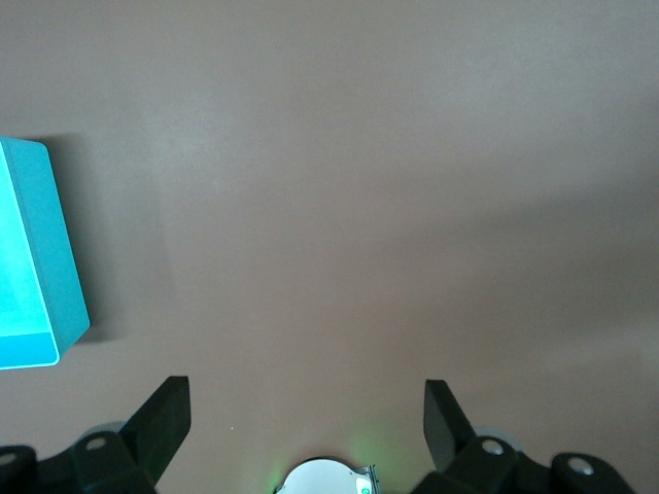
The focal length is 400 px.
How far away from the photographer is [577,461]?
95 millimetres

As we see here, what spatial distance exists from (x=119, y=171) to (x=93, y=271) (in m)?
0.170

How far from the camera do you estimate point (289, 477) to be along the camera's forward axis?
732 millimetres

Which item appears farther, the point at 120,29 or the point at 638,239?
the point at 638,239

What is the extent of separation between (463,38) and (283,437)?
0.724 metres

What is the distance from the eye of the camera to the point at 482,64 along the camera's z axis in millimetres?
587

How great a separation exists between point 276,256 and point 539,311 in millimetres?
459

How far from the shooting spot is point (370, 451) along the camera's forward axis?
29.12 inches

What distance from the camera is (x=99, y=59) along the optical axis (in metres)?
0.565

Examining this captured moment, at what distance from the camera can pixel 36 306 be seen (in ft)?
2.123

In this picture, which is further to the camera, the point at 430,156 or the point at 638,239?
the point at 638,239

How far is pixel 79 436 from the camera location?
0.708 m

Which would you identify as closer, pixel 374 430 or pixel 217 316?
pixel 217 316

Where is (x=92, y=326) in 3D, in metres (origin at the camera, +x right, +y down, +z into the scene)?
(-0.401, 0.126, 0.660)

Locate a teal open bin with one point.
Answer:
[31, 258]

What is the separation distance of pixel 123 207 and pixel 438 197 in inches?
19.40

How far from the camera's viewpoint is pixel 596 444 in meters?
0.756

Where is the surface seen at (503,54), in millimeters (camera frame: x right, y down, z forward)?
(252, -292, 585)
